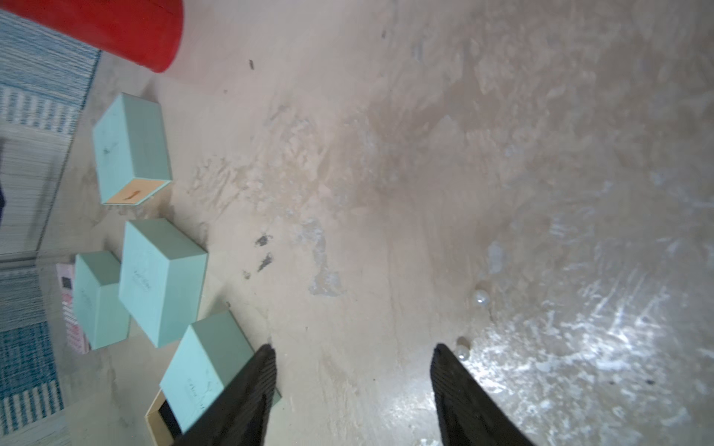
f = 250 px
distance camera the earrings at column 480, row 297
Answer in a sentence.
The range from the camera to the earrings at column 480, row 297 is 13.6 cm.
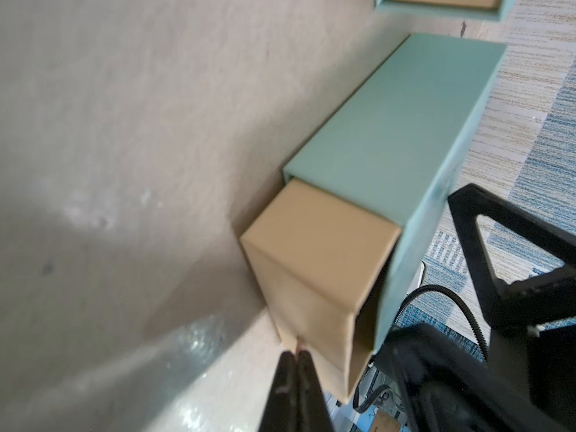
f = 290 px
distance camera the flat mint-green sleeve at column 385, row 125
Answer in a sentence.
The range from the camera to the flat mint-green sleeve at column 385, row 125 is 8.6 cm.
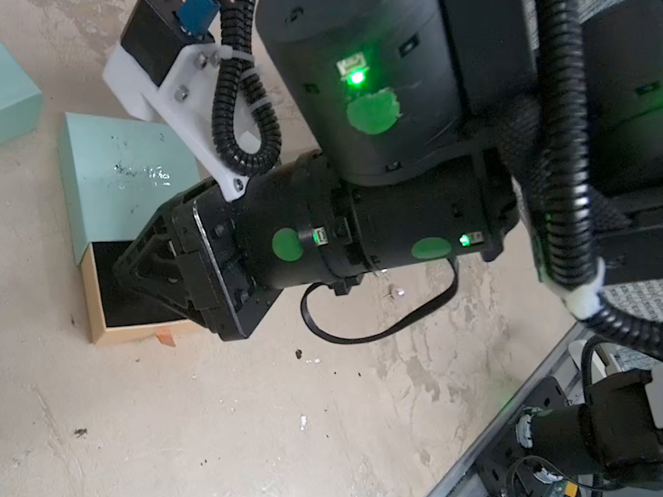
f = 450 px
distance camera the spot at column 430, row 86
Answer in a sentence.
The range from the camera to the spot at column 430, row 86 is 12.6 cm.
